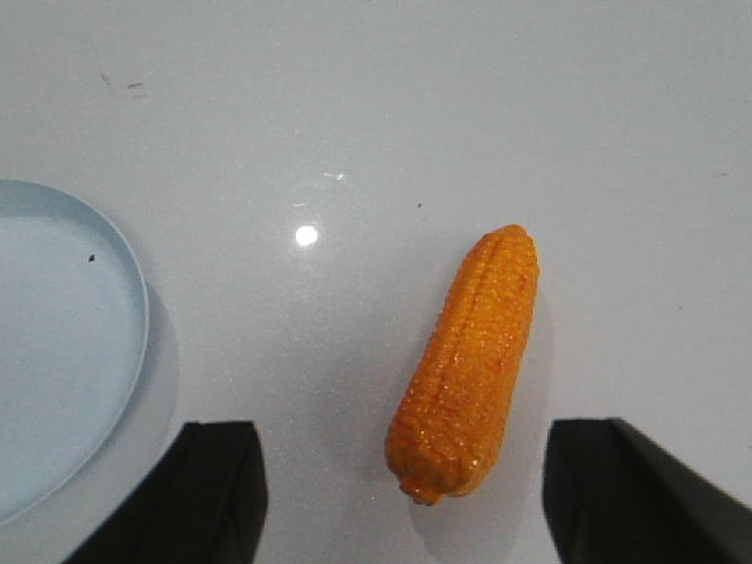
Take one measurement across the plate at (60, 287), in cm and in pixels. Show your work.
Real size ≈ 16.0 cm
Opposite edges: (61, 192), (61, 485)
Apparent size = 485 - 192 = 293 px
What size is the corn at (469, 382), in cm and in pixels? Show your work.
Real size ≈ 13.3 cm
Opposite edges: (417, 502), (532, 240)
Apparent size = sqrt((532 - 417)^2 + (502 - 240)^2) = 286 px
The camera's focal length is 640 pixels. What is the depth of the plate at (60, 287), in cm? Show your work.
Depth = focal length * real size / apparent size = 640 * 16.0 / 293 = 34.9 cm
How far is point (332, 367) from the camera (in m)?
0.319
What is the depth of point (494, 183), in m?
0.357
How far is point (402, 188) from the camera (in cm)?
36.0
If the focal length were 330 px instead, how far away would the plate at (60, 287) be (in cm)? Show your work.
Depth = focal length * real size / apparent size = 330 * 16.0 / 293 = 18.0 cm
